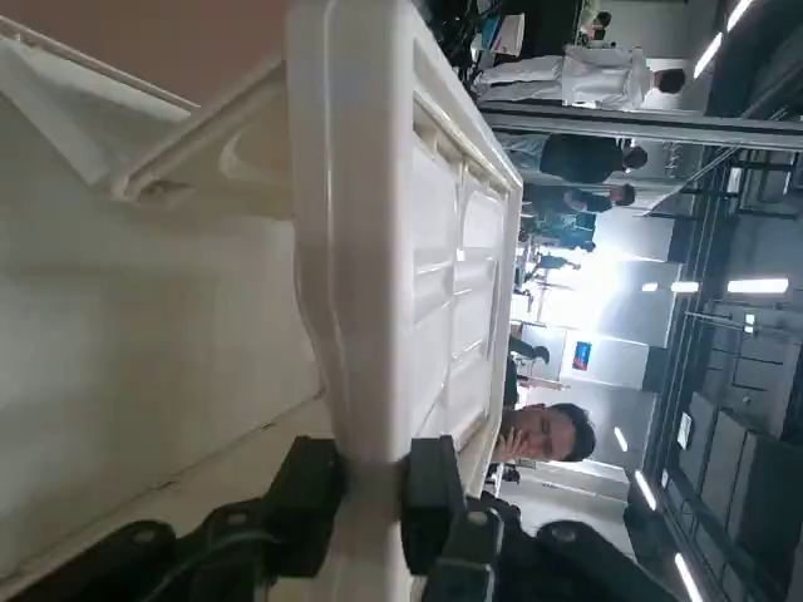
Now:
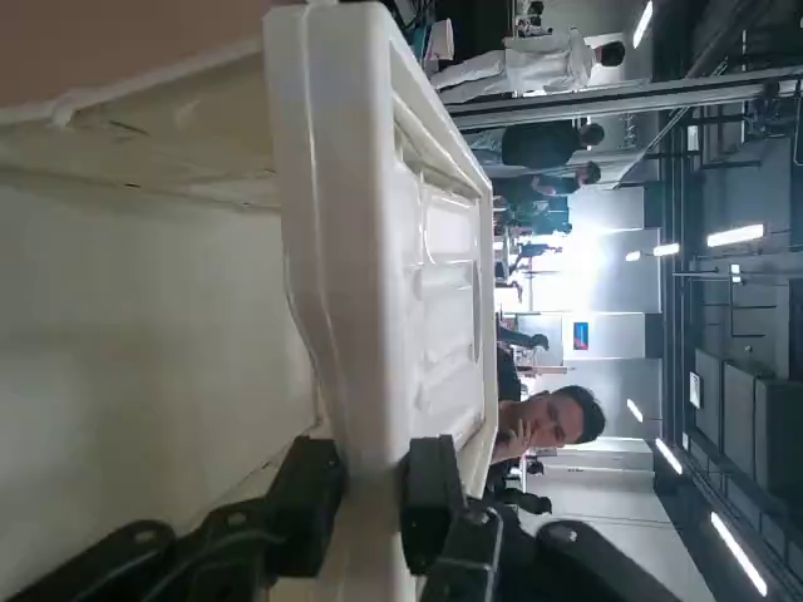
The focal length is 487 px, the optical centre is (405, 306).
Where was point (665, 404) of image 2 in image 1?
[652, 439]
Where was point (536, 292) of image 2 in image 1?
[546, 305]
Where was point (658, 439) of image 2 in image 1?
[638, 471]
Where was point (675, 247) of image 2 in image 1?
[694, 286]
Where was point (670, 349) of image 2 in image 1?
[668, 386]
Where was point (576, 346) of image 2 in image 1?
[575, 365]
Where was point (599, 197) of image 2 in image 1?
[627, 222]
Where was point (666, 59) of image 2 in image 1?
[724, 95]
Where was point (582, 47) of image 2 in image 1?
[643, 67]
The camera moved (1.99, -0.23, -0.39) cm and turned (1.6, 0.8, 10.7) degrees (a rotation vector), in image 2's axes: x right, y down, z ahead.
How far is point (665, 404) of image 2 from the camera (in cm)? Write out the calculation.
Same point in image 1: (652, 439)
Lens distortion: small
With the camera's turn undone = (652, 439) rotated by (-1.6, -0.8, -10.7) degrees = (667, 405)
Shift in x = 667 - 665 = 2 px, too small to triangulate
Depth by eye ≈ 638.8 cm
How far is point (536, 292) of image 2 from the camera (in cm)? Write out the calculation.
Same point in image 1: (546, 305)
Lens distortion: small
With the camera's turn undone = (546, 305) rotated by (-1.6, -0.8, -10.7) degrees = (537, 293)
Shift in x = 537 - 536 = 1 px, too small to triangulate
Depth by eye ≈ 654.3 cm
